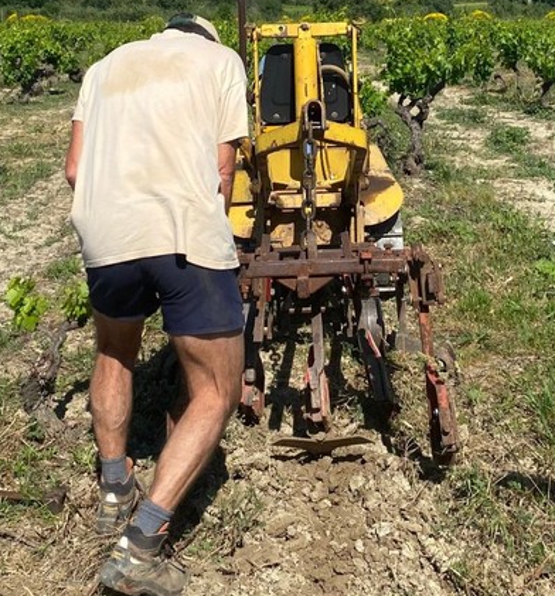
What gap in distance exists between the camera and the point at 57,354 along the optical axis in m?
4.92

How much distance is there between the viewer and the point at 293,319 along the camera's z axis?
618 centimetres

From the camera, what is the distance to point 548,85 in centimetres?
1873

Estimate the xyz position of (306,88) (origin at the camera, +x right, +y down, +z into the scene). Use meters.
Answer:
(0.21, -1.52, 5.47)

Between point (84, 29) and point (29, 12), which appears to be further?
point (29, 12)

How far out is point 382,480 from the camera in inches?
162

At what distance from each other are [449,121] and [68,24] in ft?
77.5

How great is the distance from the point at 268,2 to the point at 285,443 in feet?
187

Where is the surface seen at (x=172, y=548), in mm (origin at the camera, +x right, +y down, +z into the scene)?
(-489, 1164, 3666)

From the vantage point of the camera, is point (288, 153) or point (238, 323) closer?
point (238, 323)

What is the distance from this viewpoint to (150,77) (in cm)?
316

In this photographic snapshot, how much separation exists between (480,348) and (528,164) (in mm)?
7495

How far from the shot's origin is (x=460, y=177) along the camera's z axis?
11.2m

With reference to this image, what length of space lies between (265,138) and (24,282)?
1.86m

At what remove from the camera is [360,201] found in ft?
17.6

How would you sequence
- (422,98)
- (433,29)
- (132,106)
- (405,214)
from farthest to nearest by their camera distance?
(433,29) > (422,98) > (405,214) > (132,106)

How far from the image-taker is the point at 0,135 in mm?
15486

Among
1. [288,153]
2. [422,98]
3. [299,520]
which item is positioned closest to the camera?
[299,520]

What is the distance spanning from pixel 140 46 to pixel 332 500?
7.98ft

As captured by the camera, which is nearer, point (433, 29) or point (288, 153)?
point (288, 153)

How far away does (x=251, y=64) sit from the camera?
6.61 m

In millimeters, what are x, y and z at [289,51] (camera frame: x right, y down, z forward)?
(119, -2396, 7351)

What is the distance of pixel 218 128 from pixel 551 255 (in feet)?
17.4
